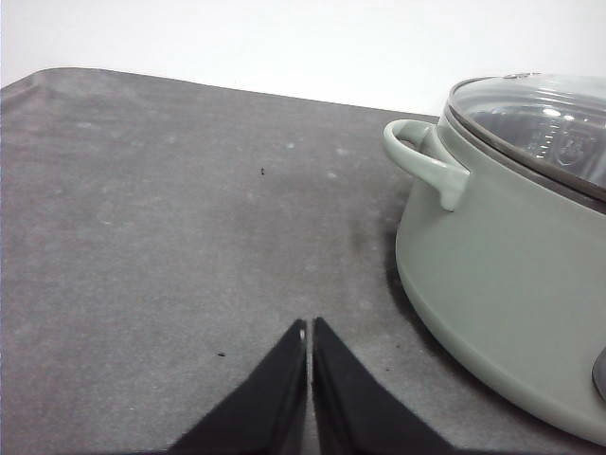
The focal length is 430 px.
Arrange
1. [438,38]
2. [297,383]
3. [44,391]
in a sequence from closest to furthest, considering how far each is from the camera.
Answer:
[297,383] → [44,391] → [438,38]

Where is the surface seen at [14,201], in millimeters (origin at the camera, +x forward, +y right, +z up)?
(357, -249, 21)

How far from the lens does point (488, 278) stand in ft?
0.73

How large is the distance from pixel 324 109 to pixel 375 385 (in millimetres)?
643

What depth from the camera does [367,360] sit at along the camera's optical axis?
27.0cm

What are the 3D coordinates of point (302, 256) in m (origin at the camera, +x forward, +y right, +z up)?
(0.353, -0.010, -0.024)

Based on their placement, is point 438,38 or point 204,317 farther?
point 438,38

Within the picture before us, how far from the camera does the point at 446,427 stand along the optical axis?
0.24 meters

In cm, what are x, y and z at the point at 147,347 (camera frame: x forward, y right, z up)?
(25.5, -9.9, -7.1)

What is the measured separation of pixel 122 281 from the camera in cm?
29.8

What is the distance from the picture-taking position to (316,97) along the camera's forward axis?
2.370 feet

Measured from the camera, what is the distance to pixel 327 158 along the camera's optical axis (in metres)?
0.53

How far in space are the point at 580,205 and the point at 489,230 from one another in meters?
0.04

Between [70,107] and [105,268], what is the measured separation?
332 millimetres

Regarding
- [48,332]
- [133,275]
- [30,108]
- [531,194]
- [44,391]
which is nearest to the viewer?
[531,194]

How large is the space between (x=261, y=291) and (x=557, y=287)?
0.617 ft

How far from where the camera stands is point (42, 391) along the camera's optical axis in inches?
8.76

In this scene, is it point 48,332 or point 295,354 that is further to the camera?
point 48,332

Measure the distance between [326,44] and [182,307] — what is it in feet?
1.74

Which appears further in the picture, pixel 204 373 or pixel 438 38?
pixel 438 38

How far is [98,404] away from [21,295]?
0.341 feet

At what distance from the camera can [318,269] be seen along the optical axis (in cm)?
34.1

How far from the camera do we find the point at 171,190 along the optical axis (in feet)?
1.34
